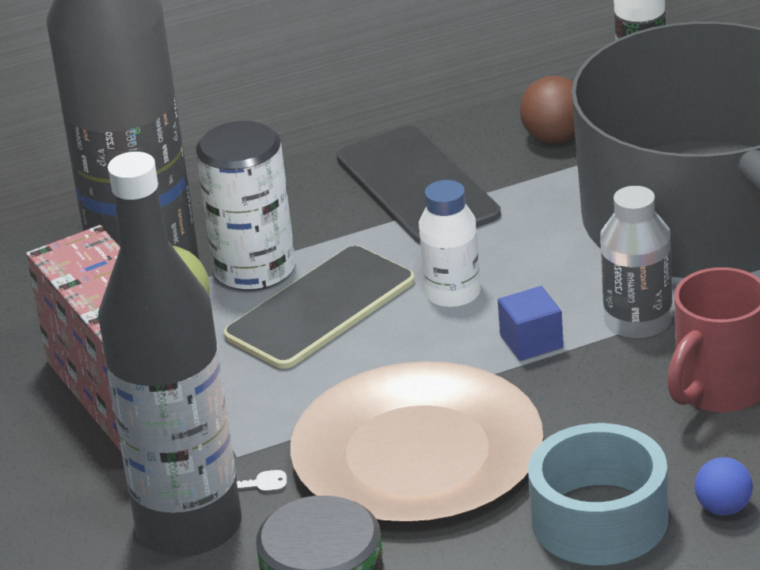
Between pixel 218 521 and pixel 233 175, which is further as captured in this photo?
pixel 233 175

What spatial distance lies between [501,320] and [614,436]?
19.6 cm

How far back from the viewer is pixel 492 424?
1985 millimetres

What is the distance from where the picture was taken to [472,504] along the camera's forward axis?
6.245 feet

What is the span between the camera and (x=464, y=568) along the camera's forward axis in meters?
1.87

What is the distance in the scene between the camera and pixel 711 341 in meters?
1.95

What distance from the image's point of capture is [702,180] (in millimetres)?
2067

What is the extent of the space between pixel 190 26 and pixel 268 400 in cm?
58.9

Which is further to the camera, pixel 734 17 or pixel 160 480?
pixel 734 17

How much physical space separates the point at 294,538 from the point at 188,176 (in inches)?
31.95

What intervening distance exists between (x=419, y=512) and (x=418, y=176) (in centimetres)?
43.3

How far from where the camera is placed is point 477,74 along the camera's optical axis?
266.9cm

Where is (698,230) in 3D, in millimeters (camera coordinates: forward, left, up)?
(2095, -244, 42)

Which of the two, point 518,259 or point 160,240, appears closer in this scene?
point 160,240

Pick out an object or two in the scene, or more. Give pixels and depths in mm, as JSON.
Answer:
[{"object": "phone", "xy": [407, 175], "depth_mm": 2261}, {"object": "bottle", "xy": [636, 266], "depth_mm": 2029}]

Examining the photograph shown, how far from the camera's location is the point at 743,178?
206.9 centimetres

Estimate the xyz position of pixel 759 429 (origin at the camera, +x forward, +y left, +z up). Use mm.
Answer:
(1968, -273, -104)

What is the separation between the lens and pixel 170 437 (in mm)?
1845
